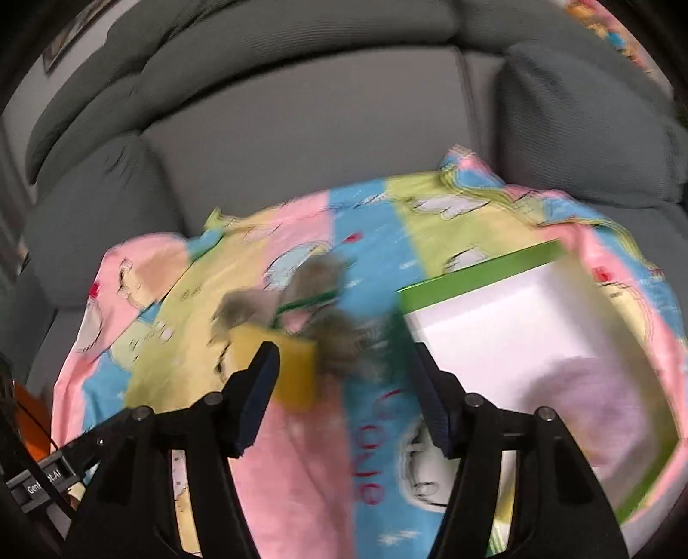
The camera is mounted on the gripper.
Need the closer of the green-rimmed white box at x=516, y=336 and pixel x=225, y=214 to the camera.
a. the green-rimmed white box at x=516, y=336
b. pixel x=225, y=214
a
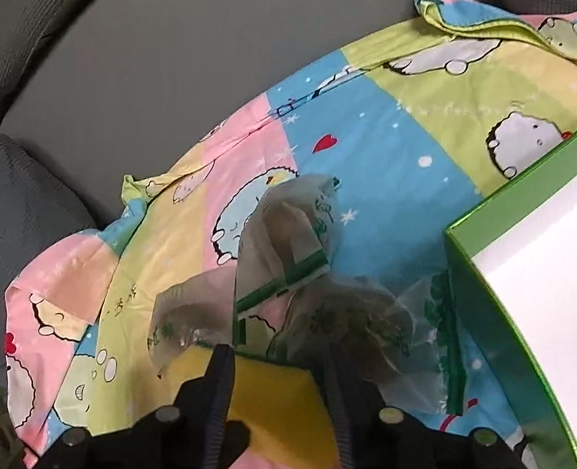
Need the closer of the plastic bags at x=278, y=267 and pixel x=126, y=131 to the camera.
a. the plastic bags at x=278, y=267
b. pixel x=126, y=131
a
